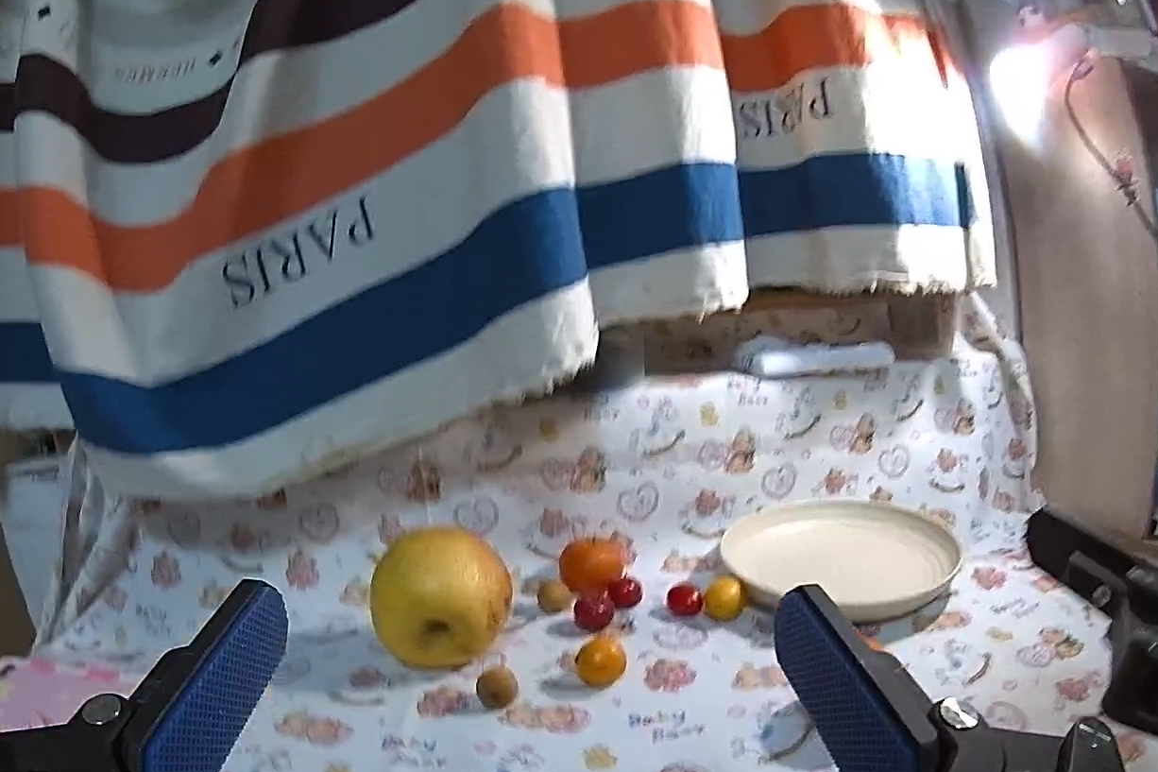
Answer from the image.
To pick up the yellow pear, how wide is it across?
0.087 m
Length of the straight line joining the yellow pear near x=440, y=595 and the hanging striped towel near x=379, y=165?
0.297 m
